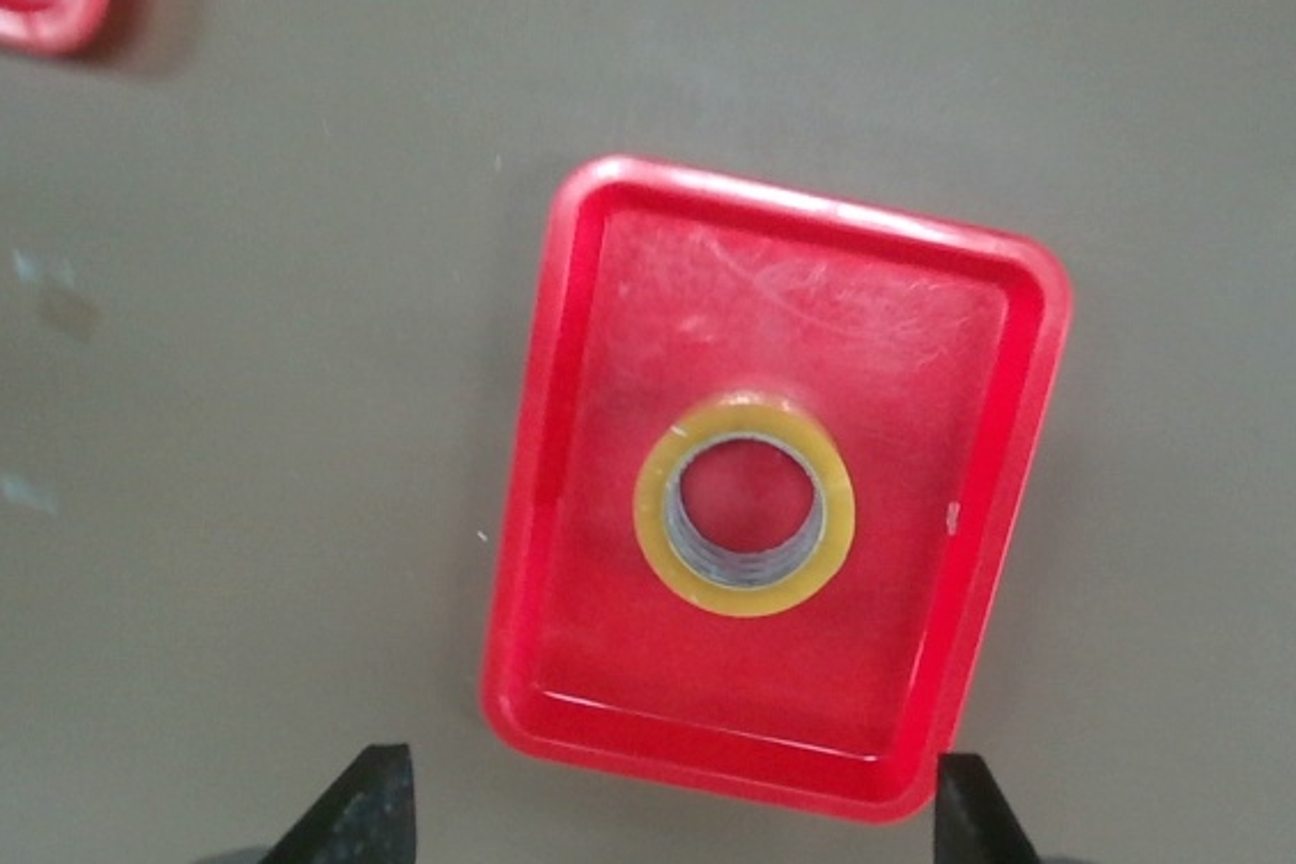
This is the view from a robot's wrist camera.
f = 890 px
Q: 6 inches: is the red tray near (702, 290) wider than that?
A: Yes
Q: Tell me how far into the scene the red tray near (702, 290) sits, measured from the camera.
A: About 18.8 inches
